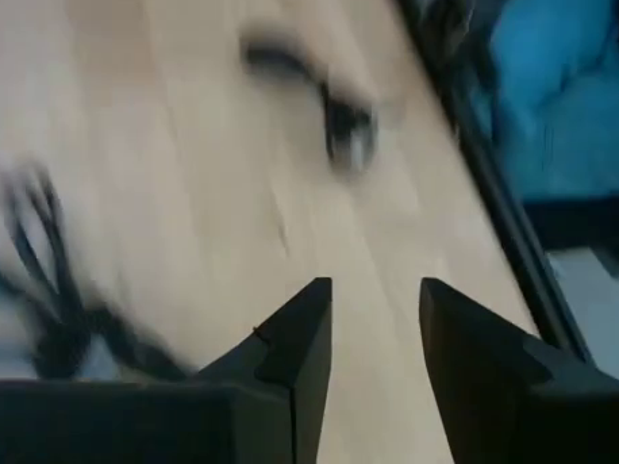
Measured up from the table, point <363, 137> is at 2.7 centimetres.
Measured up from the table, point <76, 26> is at 0.0 centimetres.
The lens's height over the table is 24.2 centimetres.
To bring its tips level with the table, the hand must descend 14.0 centimetres.
